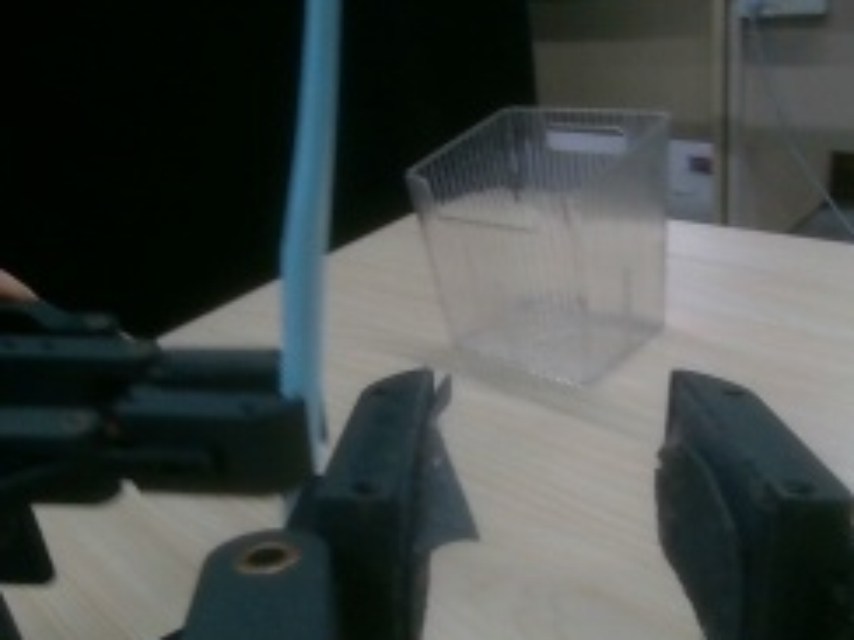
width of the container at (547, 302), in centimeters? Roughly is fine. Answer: about 12 centimeters
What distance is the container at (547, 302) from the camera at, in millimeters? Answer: about 374 millimeters
